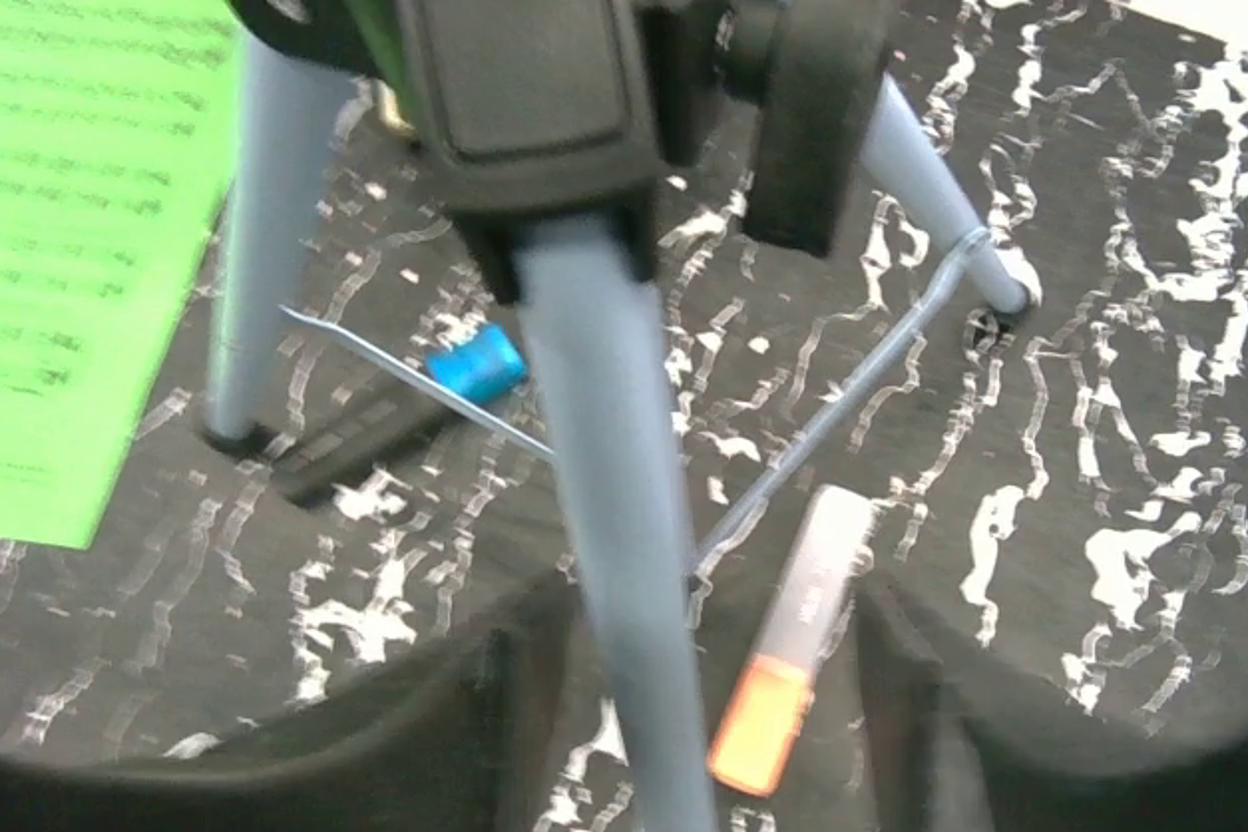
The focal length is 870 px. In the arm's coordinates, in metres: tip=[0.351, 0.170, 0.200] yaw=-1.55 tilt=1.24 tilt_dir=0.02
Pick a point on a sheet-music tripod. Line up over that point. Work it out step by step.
Sheet-music tripod: pixel (562, 94)
Where the gripper would land: (708, 588)
Error right in the picture ≈ -0.009 m
Error up in the picture ≈ 0.016 m
Picture right, in the arm's axes = (cos(yaw), sin(yaw)) = (cos(-1.55), sin(-1.55)) = (0.021, -1.000)
Picture up, in the arm's axes = (-sin(yaw), cos(yaw)) = (1.000, 0.021)
Move = error right · picture right + error up · picture up = -0.009 · (0.021, -1.000) + 0.016 · (1.000, 0.021) = (0.016, 0.009) m
New position = tip + move = (0.351, 0.170) + (0.016, 0.009) = (0.367, 0.179) m
Length of the move = √(0.016² + 0.009²) = 0.018 m
Lined up before moving (within 0.02 m)? 0.018 < 0.02, so yes
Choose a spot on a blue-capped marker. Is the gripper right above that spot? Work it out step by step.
Blue-capped marker: pixel (391, 418)
Where the gripper would land: (708, 588)
Error right in the picture ≈ -0.131 m
Error up in the picture ≈ 0.111 m
Picture right, in the arm's axes = (cos(yaw), sin(yaw)) = (cos(-1.55), sin(-1.55)) = (0.021, -1.000)
Picture up, in the arm's axes = (-sin(yaw), cos(yaw)) = (1.000, 0.021)
Move = error right · picture right + error up · picture up = -0.131 · (0.021, -1.000) + 0.111 · (1.000, 0.021) = (0.108, 0.133) m
New position = tip + move = (0.351, 0.170) + (0.108, 0.133) = (0.459, 0.303) m
Length of the move = √(0.108² + 0.133²) = 0.171 m
Lined up (within 0.02 m)? 0.171 ≥ 0.02, so no
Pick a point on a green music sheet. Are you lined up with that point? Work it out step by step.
Green music sheet: pixel (68, 90)
Where the gripper would land: (708, 588)
Error right in the picture ≈ -0.307 m
Error up in the picture ≈ 0.281 m
Picture right, in the arm's axes = (cos(yaw), sin(yaw)) = (cos(-1.55), sin(-1.55)) = (0.021, -1.000)
Picture up, in the arm's axes = (-sin(yaw), cos(yaw)) = (1.000, 0.021)
Move = error right · picture right + error up · picture up = -0.307 · (0.021, -1.000) + 0.281 · (1.000, 0.021) = (0.275, 0.313) m
New position = tip + move = (0.351, 0.170) + (0.275, 0.313) = (0.626, 0.483) m
Length of the move = √(0.275² + 0.313²) = 0.417 m
Lined up (within 0.02 m)? 0.417 ≥ 0.02, so no
